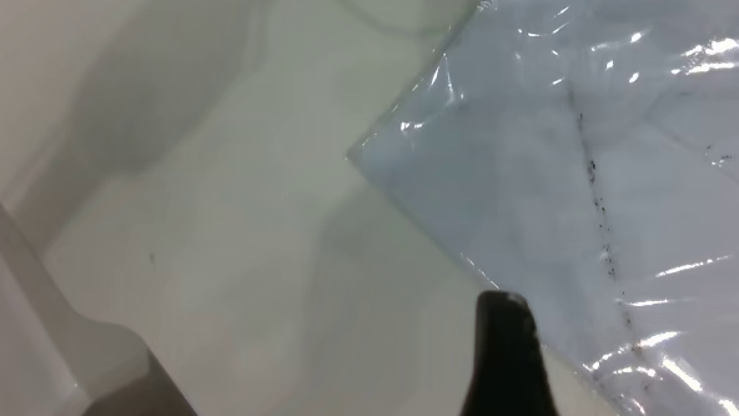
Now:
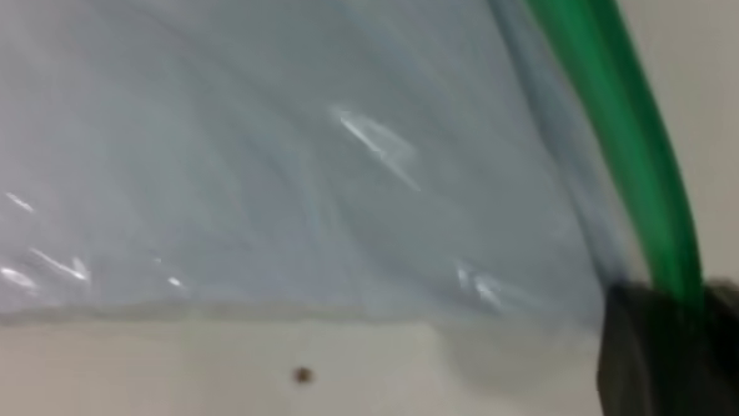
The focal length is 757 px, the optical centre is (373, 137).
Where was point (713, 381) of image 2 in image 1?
on the gripper
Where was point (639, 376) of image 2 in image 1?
on the gripper
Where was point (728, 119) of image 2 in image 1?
out of view
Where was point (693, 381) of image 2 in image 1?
on the gripper
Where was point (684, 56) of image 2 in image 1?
out of view
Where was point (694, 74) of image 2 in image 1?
out of view
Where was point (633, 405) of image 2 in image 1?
on the gripper
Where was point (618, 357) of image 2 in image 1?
on the gripper
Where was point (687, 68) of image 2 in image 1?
out of view
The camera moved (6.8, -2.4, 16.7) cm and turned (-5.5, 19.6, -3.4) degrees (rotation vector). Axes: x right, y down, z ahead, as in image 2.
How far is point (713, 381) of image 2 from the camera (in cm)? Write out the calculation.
Same point in image 1: it moves with the camera, so can't triangulate
Depth by eye ≈ 9.9 cm
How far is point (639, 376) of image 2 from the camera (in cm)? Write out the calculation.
Same point in image 1: it moves with the camera, so can't triangulate
Depth by eye ≈ 10.0 cm
